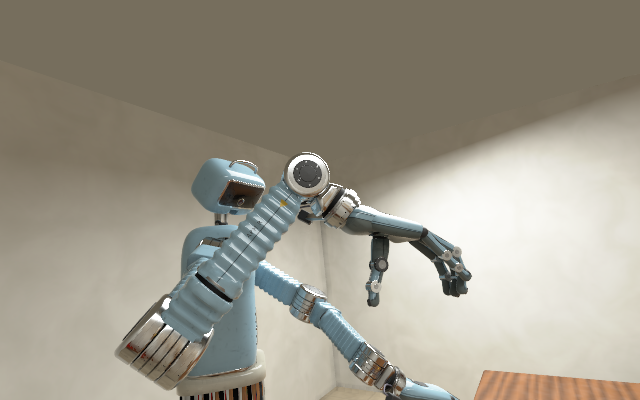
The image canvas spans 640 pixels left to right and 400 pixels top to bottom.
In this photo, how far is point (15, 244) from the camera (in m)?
1.658

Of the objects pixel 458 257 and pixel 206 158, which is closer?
pixel 458 257

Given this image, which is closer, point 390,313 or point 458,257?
point 458,257

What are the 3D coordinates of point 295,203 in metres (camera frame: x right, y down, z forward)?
(-0.034, 0.005, 0.451)

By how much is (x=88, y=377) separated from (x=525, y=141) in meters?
3.745

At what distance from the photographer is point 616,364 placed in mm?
2527

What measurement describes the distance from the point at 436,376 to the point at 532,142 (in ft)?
7.969

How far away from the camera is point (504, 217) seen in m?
3.035

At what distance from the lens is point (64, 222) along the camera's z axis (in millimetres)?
1851

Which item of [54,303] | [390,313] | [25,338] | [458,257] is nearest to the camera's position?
[458,257]

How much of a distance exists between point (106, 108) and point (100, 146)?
0.276 meters

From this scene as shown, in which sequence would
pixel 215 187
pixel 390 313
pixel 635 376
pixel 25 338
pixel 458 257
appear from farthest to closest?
pixel 390 313 → pixel 635 376 → pixel 25 338 → pixel 215 187 → pixel 458 257

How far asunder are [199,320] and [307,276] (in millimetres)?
3378

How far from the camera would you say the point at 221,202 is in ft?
2.845

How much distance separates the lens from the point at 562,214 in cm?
280.1

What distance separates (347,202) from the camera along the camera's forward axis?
1.515ft

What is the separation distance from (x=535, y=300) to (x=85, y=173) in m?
3.596

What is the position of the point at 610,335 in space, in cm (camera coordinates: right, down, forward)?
(229.8, 107.2, 256.2)

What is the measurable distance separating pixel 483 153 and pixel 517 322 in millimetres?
1588

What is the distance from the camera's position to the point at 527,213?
2.940m

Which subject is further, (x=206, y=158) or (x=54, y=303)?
(x=206, y=158)

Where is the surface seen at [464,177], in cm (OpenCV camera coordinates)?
(145.4, -22.6, 325.8)

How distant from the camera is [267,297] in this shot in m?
3.109
